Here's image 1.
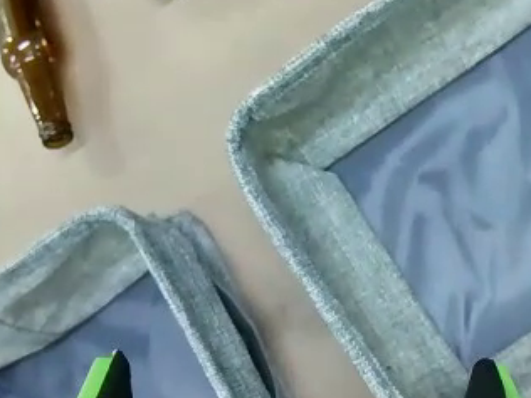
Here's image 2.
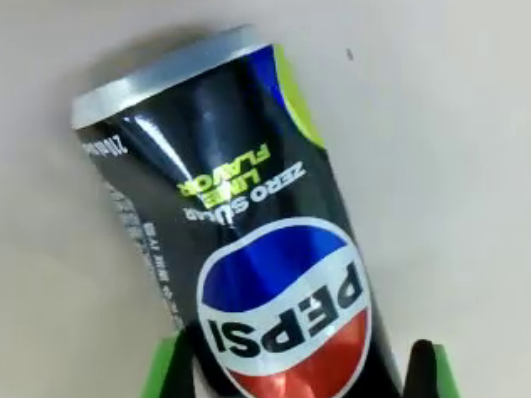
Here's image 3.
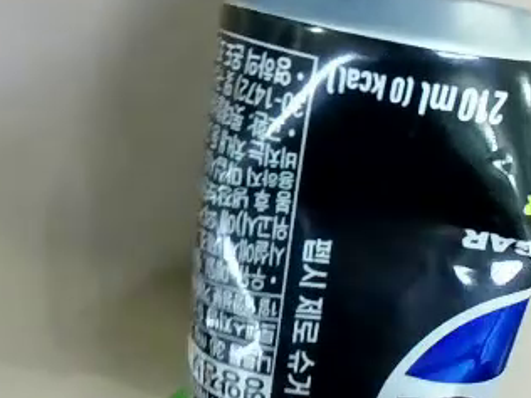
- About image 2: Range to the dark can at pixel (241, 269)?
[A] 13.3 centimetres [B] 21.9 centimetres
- A
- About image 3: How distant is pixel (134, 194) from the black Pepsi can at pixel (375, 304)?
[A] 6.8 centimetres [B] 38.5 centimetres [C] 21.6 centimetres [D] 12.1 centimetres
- A
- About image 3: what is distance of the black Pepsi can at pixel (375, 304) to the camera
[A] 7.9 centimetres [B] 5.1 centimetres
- A
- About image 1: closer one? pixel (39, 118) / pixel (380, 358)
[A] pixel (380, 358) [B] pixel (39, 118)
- A
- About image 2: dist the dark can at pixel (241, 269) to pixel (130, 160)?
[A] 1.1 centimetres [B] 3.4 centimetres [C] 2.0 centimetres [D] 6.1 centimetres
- B
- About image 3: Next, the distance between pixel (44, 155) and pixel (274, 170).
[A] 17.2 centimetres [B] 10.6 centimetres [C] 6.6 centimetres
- C
